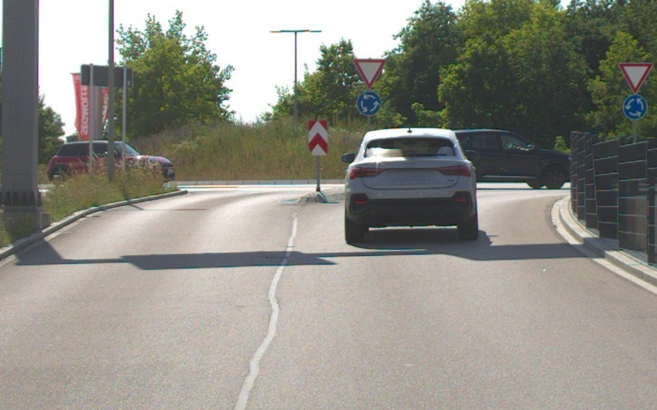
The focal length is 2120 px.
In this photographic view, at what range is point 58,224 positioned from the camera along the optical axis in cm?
3307

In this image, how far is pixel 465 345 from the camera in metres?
15.5

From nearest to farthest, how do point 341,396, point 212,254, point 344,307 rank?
1. point 341,396
2. point 344,307
3. point 212,254

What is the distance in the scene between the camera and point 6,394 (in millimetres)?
13123

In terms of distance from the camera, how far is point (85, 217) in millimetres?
36409

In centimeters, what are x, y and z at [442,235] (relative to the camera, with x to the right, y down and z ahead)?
(163, 43, 3024)

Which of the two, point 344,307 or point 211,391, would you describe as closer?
point 211,391

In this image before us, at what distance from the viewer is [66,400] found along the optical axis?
12705 millimetres

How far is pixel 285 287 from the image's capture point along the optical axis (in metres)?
21.4

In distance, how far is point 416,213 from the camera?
28200 mm

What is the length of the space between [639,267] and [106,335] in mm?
8326

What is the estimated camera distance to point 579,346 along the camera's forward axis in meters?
15.3

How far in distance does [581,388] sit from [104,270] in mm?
12648

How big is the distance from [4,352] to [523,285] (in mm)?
6867

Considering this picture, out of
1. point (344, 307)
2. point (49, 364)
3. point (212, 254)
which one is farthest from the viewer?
point (212, 254)

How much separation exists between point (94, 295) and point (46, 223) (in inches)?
453

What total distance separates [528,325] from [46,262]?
10.5 m

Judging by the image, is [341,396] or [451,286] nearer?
[341,396]

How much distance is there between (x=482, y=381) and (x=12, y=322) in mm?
6260

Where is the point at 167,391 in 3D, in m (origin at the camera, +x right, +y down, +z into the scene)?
(-0.98, 1.13, 12.99)

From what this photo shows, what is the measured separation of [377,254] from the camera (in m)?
26.4

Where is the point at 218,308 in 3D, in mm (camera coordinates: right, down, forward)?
(-996, 930, 19258)

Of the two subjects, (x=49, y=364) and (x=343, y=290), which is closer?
(x=49, y=364)
